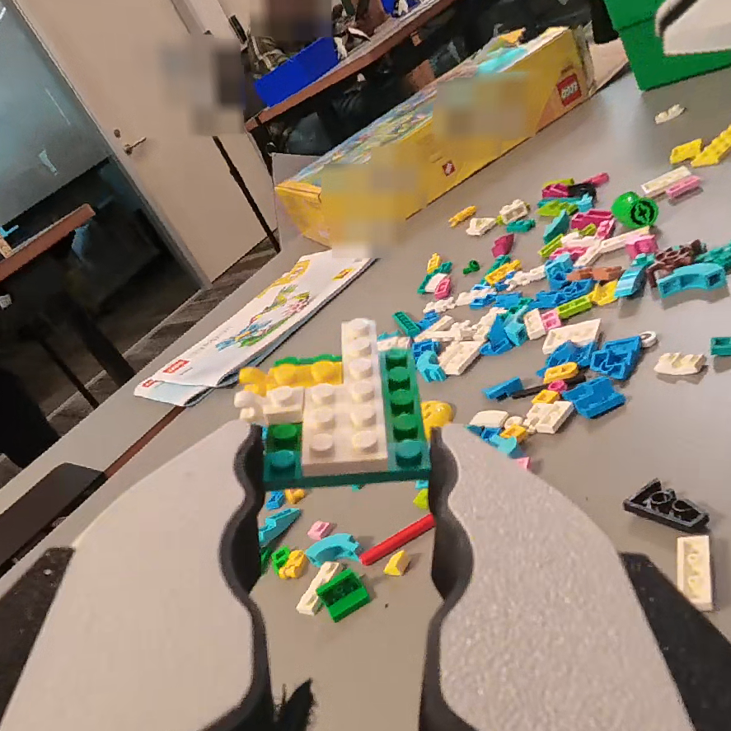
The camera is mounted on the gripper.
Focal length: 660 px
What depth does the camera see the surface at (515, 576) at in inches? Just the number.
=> 3.4
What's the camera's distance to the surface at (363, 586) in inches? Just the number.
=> 9.3
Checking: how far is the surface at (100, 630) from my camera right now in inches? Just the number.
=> 2.9
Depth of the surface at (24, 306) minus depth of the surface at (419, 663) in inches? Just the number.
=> 56.6
